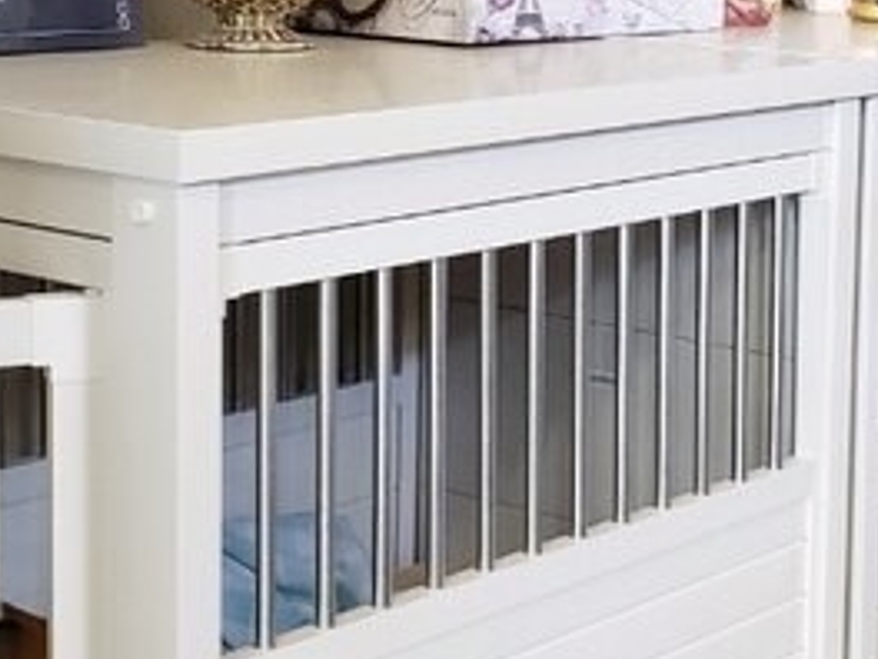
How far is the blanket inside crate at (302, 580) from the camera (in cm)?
146.4
